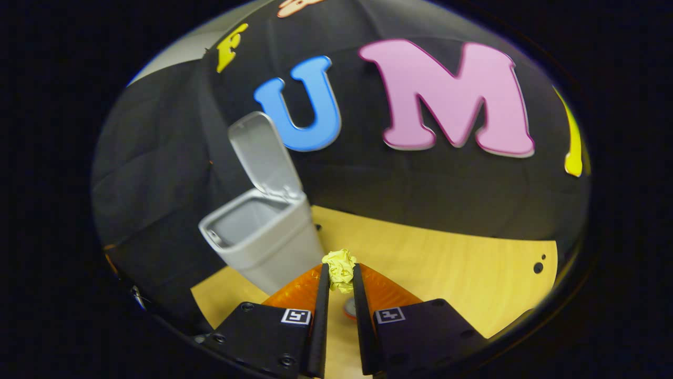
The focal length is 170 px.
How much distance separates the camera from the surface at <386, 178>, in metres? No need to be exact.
About 0.46 metres.
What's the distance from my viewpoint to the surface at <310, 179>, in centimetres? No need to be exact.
About 66 centimetres.
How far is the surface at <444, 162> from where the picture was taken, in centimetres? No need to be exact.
About 33 centimetres.
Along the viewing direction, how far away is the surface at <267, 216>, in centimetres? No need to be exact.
About 46 centimetres.
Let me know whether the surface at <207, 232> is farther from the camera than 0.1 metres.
Yes.
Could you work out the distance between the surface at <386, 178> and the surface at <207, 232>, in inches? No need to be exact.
About 19 inches.
